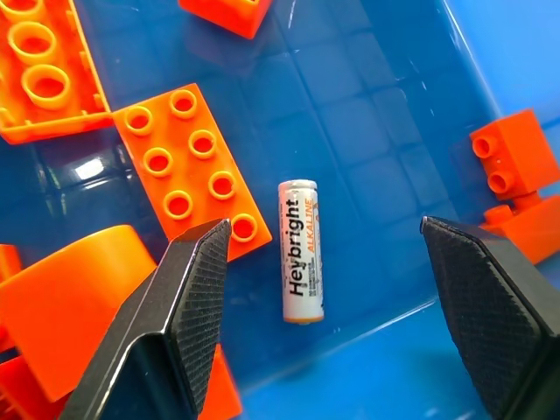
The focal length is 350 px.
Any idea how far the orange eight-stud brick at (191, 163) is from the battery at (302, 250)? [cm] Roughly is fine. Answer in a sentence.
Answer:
Between the orange eight-stud brick at (191, 163) and the battery at (302, 250), the distance is 5 centimetres.
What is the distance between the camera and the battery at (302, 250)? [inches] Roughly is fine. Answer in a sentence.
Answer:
The camera is separated from the battery at (302, 250) by 5 inches.
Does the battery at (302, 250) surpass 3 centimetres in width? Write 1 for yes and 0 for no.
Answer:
0
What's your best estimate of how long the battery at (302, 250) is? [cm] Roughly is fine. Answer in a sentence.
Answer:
The maximum extent of the battery at (302, 250) is roughly 5 centimetres.
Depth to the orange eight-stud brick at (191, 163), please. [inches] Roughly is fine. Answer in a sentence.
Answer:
The estimated depth of the orange eight-stud brick at (191, 163) from the camera is 5 inches.
